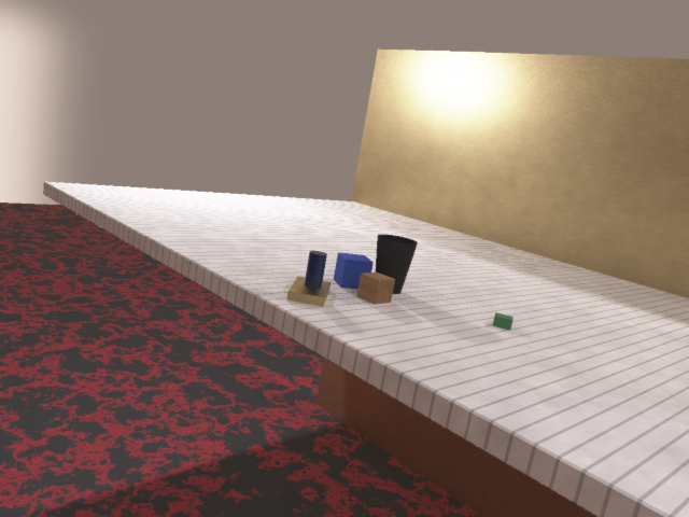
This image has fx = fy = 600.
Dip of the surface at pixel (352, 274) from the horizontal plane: 90°
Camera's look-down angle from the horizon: 12°
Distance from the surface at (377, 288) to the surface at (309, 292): 4 in
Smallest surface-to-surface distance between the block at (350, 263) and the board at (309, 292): 1 in
